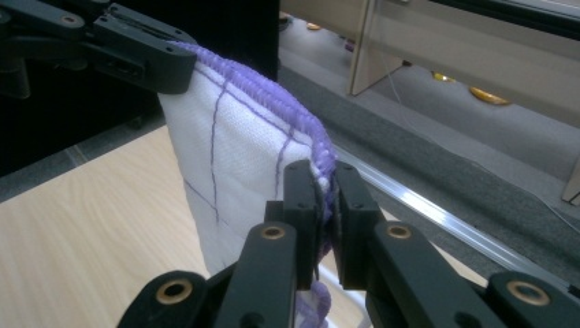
Out of the spot at (550, 276) and the spot at (565, 197), which one is the farther away?
Options: the spot at (565, 197) | the spot at (550, 276)

the spot at (565, 197)

Distance of the spot at (545, 164) from the lens?
Options: 0.84 m | 0.48 m | 1.46 m

1.46 m

Camera distance of the spot at (380, 183)?
Options: 1.33 m | 0.41 m | 0.74 m

1.33 m

Looking at this photo, what's the depth of the spot at (121, 38)?
Options: 0.13 m | 0.22 m

0.13 m

